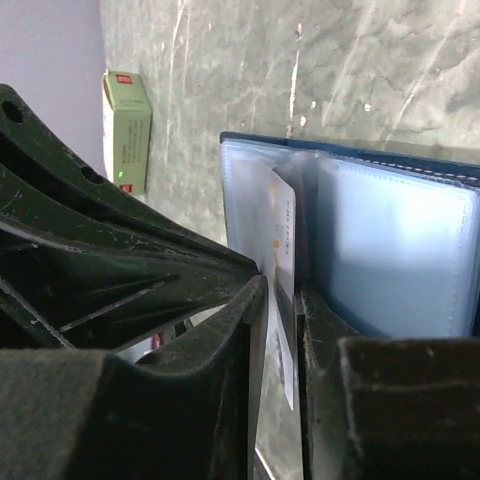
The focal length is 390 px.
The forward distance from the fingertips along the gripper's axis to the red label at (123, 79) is 0.253 m.
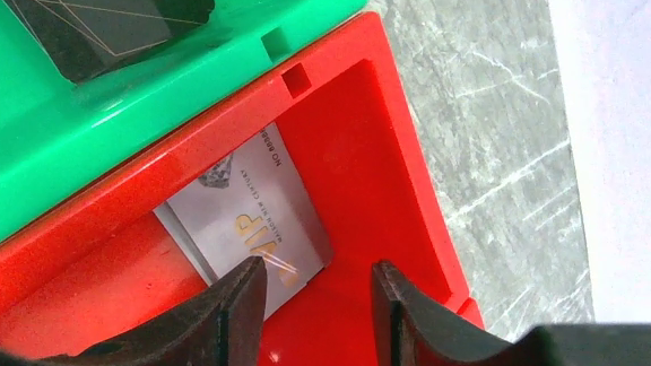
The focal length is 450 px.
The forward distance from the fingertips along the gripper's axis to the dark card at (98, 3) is 0.056 m.
